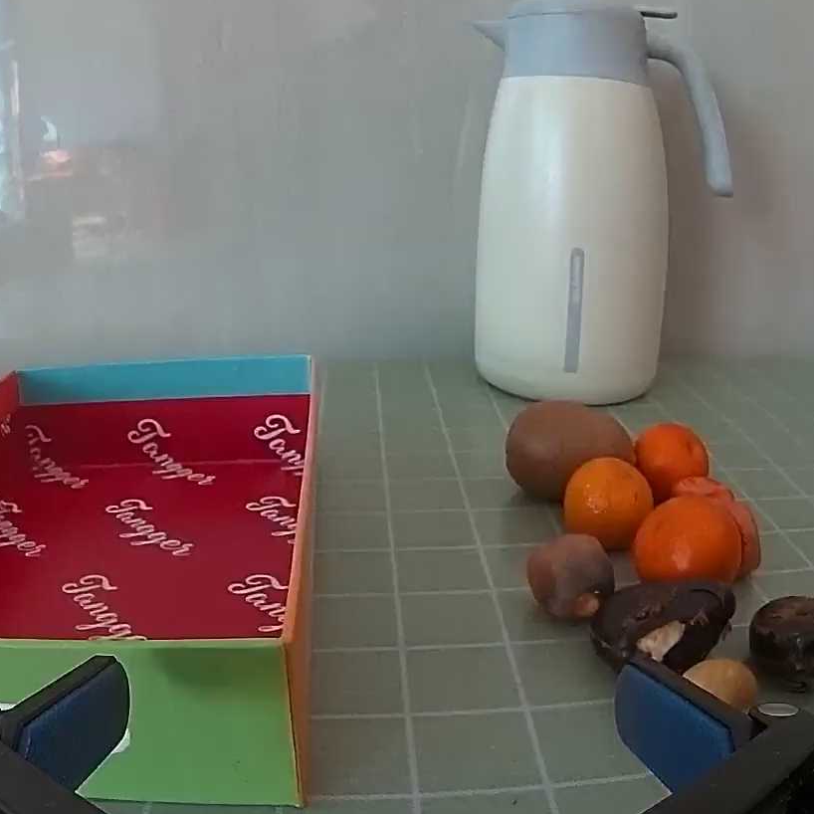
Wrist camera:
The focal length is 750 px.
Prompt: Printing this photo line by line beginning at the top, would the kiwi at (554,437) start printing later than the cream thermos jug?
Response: yes

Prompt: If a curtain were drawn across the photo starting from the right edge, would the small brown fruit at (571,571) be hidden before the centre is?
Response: yes

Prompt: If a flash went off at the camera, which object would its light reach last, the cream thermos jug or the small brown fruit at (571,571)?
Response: the cream thermos jug

